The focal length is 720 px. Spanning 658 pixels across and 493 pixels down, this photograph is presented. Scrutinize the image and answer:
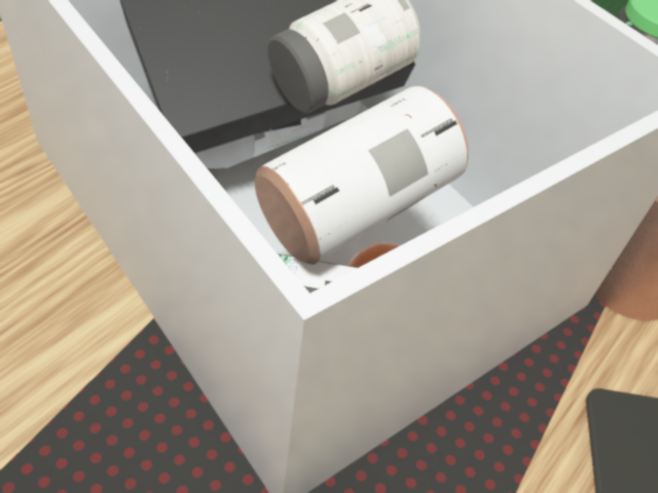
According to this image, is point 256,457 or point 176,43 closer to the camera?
point 256,457

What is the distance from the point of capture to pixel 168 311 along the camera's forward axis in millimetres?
495

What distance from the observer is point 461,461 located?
493 mm

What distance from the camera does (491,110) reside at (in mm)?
575

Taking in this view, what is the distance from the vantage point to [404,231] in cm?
61.9

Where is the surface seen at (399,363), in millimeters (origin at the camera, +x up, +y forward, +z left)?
(-65, 402, -39)

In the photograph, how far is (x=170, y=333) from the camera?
518 millimetres

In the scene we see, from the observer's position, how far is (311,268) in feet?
1.47

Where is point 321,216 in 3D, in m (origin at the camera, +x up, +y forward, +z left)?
(0.017, 0.402, 0.004)

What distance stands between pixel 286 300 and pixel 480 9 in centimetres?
34.0

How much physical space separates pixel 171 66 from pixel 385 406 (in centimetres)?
28.4

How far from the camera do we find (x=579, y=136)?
1.682ft

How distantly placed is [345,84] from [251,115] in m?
0.08

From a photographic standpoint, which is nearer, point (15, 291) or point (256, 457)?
point (256, 457)

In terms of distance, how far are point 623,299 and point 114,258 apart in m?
0.41

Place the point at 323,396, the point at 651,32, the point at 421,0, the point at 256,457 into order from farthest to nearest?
the point at 651,32
the point at 421,0
the point at 256,457
the point at 323,396

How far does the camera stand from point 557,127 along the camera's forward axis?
1.726 feet
